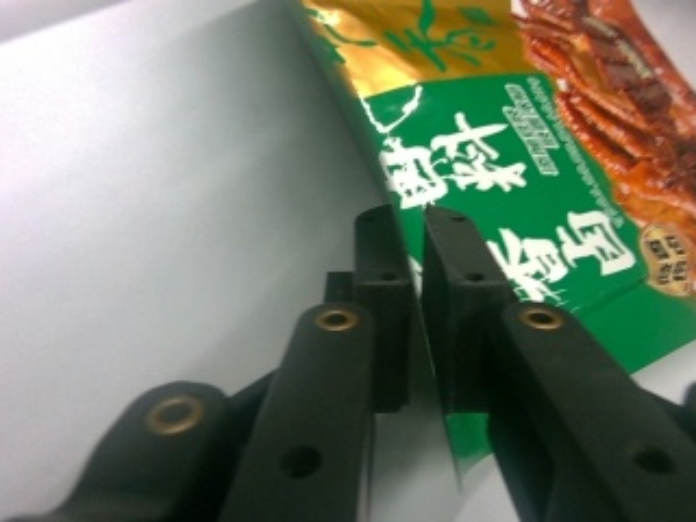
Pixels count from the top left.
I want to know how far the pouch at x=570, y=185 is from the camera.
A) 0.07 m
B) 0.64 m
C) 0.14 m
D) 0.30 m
C

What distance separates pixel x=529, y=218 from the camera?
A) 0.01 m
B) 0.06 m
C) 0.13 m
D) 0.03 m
C

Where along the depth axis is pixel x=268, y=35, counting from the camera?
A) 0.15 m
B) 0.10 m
A

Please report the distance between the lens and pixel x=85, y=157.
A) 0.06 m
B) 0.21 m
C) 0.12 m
C

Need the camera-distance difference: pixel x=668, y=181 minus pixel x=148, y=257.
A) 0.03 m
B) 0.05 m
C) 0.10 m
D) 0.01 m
B

